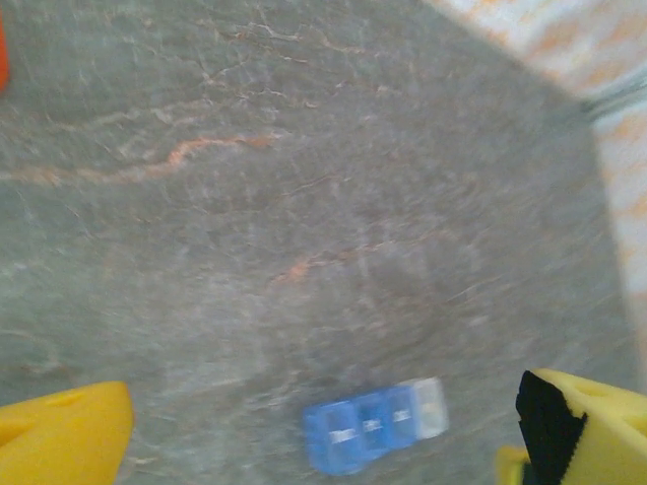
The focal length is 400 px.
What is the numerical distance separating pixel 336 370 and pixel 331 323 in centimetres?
3.4

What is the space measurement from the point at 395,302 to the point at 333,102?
18.1 cm

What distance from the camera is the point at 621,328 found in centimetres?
56.1

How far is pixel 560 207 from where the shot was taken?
54.1 cm

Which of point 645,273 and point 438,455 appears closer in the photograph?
point 438,455

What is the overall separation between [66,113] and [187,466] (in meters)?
0.215

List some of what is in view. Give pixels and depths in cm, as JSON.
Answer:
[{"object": "strip", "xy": [374, 426], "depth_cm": 27.1}]

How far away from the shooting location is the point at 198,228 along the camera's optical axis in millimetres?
258

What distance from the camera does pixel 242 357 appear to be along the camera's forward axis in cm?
25.5

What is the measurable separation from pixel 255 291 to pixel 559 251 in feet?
1.394

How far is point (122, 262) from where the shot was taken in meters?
0.228

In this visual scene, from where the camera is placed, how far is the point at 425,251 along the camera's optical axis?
37.2 centimetres

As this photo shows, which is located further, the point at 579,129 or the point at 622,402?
the point at 579,129

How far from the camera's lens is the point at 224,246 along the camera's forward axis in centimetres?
26.5

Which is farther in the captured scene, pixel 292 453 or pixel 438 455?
pixel 438 455

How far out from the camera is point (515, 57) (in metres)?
0.572

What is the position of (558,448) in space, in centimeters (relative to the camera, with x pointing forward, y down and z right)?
(7.7, 4.0, 4.5)

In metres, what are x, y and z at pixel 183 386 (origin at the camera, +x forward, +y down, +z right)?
(0.232, 0.084, -0.082)
